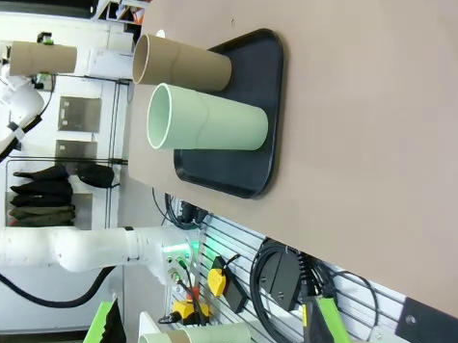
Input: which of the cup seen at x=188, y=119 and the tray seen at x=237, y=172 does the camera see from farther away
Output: Probably the tray.
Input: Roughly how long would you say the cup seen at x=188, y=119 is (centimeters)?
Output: It measures roughly 17.2 cm.
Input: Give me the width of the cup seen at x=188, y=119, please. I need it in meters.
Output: Approximately 0.073 m.
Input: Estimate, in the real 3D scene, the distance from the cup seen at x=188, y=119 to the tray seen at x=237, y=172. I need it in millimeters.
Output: Around 170 mm, point to point.
